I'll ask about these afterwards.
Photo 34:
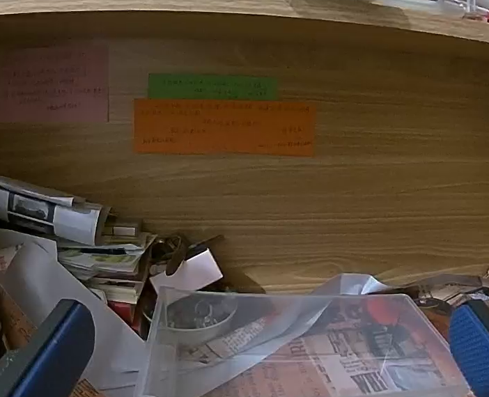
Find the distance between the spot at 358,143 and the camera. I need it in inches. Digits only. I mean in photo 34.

19.6

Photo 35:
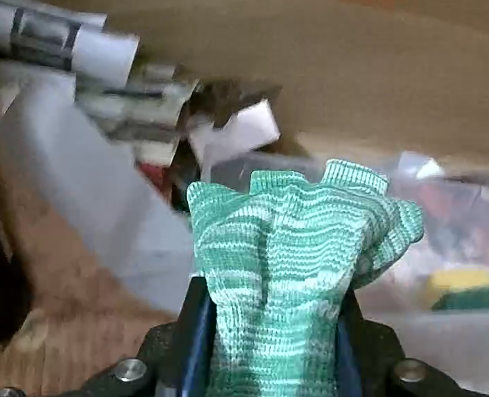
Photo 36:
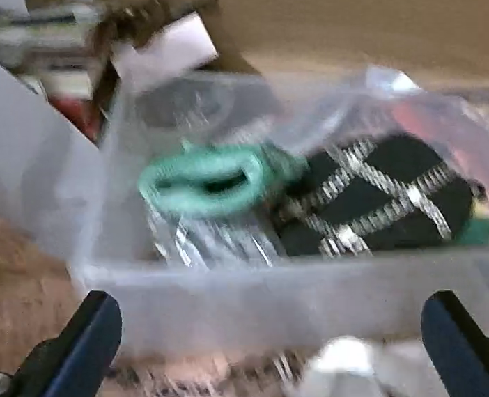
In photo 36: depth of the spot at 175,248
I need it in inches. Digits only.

8.4

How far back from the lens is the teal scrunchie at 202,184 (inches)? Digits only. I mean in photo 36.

7.6

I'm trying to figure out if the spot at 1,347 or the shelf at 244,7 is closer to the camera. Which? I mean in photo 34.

shelf at 244,7

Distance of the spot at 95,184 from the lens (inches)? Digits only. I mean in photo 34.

18.8

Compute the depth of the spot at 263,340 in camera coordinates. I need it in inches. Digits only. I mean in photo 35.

3.8

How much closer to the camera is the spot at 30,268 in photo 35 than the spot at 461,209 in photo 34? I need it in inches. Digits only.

10.6

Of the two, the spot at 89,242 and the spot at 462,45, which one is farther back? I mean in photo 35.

spot at 462,45

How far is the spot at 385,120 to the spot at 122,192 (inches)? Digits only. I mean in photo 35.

11.4

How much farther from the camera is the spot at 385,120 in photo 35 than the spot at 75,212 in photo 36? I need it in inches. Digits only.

6.8

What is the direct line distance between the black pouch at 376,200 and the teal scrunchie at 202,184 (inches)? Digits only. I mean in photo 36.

4.0

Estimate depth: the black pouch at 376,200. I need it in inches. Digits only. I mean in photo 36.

9.1

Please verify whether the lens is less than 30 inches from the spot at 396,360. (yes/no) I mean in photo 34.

yes

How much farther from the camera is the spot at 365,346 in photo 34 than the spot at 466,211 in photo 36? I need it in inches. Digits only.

8.8

